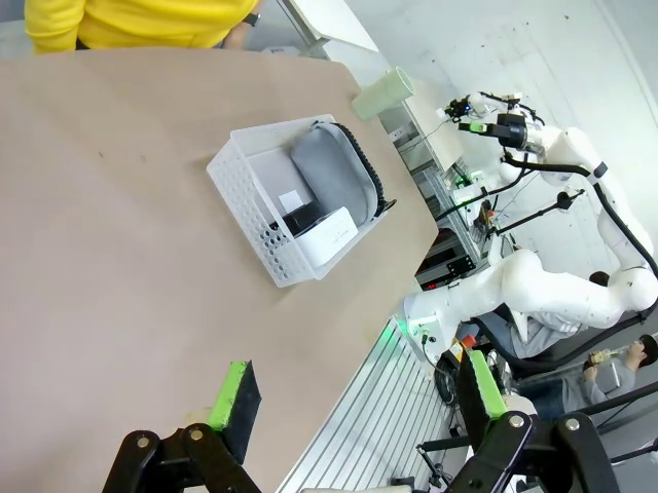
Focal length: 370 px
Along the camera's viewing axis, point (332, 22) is 114.1 cm out.
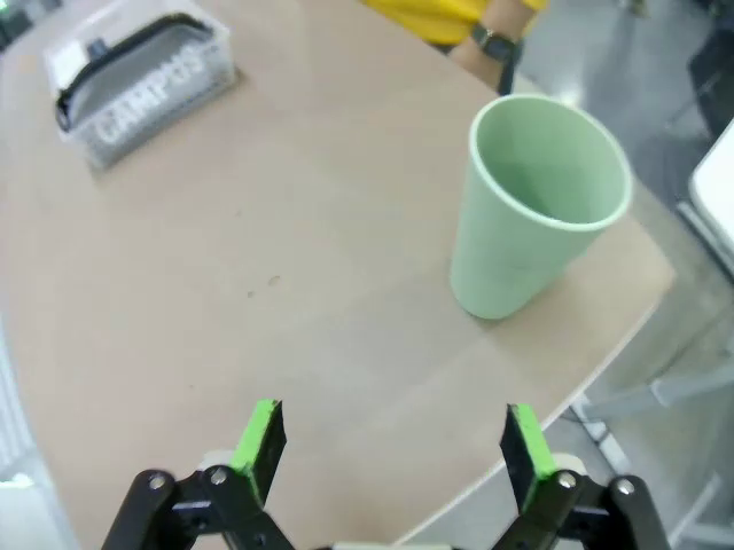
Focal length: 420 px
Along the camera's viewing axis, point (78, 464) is 27.8 cm out.
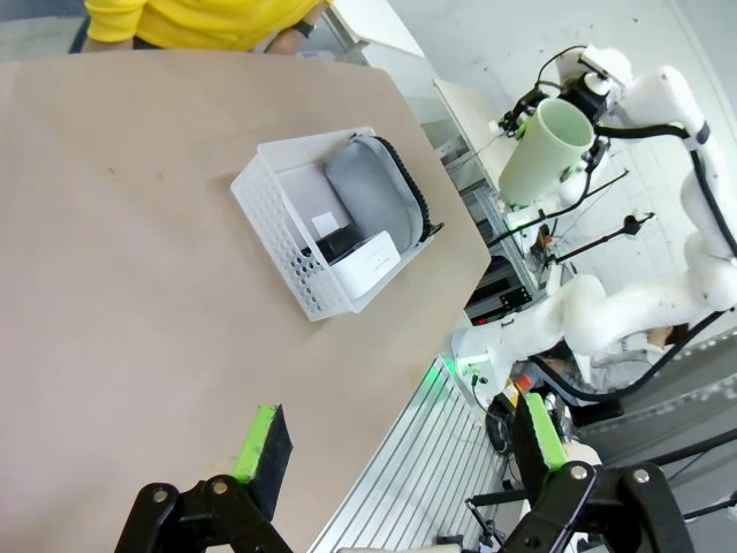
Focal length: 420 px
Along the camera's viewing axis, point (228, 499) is 8.3 cm out.
